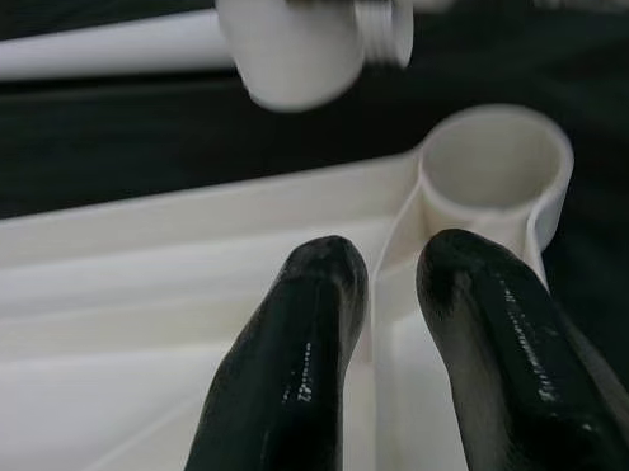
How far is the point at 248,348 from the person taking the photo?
67mm

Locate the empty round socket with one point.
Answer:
[497, 164]

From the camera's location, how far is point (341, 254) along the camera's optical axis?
0.283 feet

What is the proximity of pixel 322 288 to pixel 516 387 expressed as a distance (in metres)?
0.029

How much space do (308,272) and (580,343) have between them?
1.52 inches

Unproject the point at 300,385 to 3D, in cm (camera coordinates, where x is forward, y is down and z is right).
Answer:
(6.1, 1.8, -0.2)

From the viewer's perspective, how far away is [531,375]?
0.192ft

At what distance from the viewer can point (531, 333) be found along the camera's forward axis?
0.063m

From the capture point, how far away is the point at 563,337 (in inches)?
2.45

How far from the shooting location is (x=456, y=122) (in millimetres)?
173

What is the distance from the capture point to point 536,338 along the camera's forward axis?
6.2 cm

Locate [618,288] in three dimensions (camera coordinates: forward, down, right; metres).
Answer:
(0.184, 0.020, 0.113)

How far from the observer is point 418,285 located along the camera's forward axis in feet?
0.316
